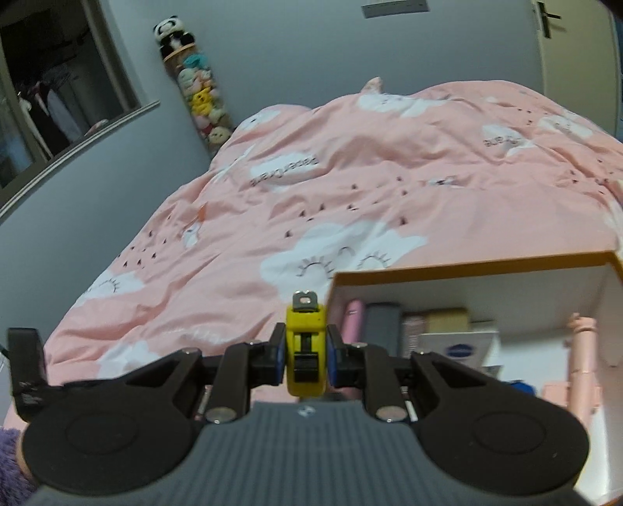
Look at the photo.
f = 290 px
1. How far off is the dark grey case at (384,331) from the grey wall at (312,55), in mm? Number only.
2025
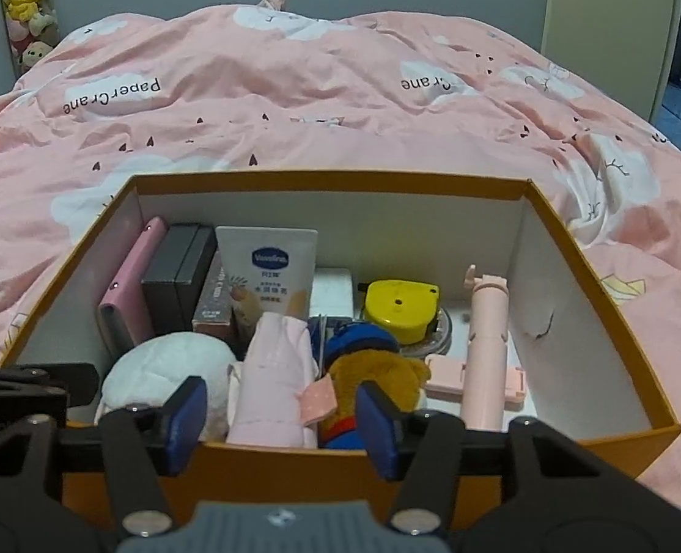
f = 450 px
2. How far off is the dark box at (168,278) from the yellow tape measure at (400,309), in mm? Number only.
161
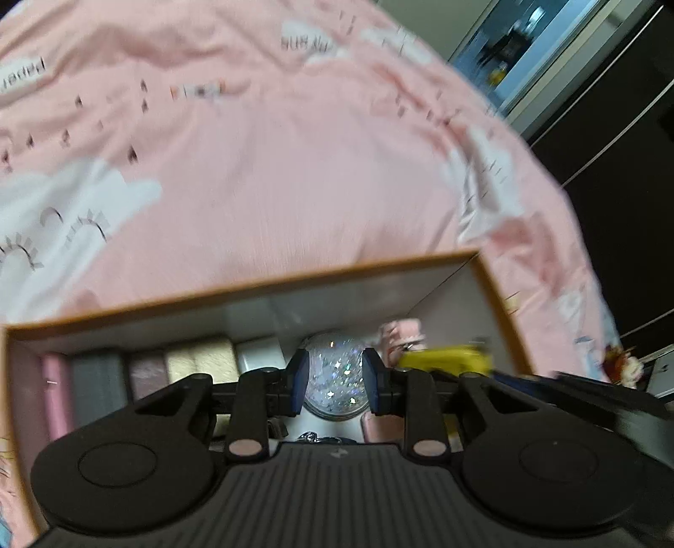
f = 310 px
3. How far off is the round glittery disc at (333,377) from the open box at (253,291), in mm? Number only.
117
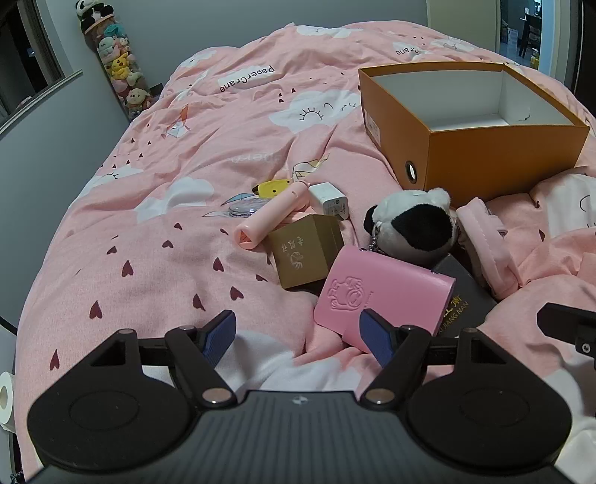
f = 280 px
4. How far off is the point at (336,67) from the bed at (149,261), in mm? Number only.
796
